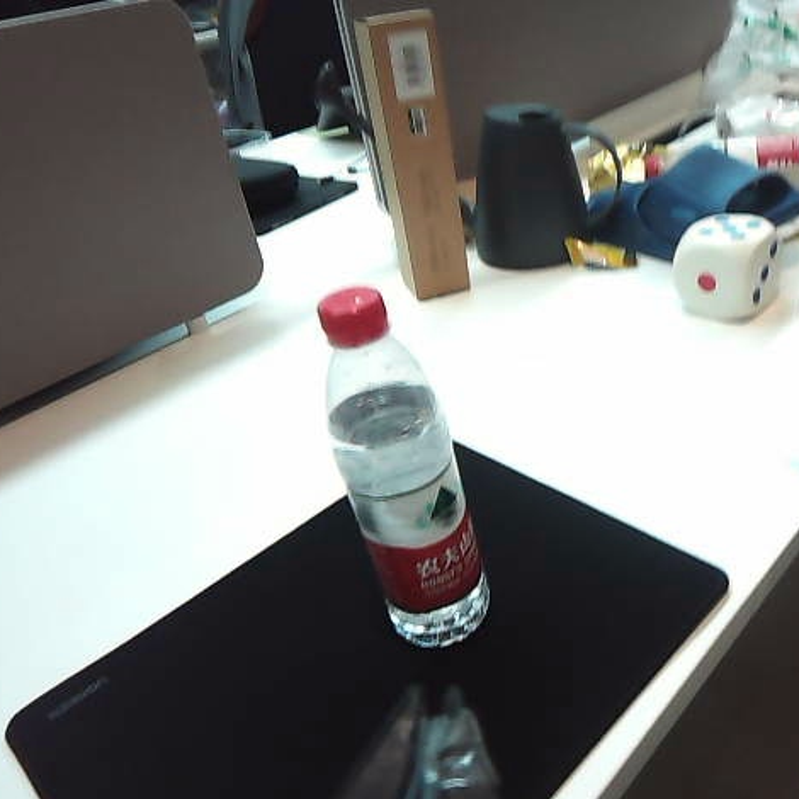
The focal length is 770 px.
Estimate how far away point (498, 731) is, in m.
0.415
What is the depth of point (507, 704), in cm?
42.8
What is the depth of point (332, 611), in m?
0.503
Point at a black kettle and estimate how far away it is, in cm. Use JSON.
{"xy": [526, 186], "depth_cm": 88.9}
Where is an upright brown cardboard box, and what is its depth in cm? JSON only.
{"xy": [410, 152], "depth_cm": 81.2}
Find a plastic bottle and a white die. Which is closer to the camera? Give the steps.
Plastic bottle: pixel (403, 493), depth ≈ 39.5 cm
White die: pixel (728, 262), depth ≈ 72.5 cm
Depths: 39.5 < 72.5
Answer: plastic bottle
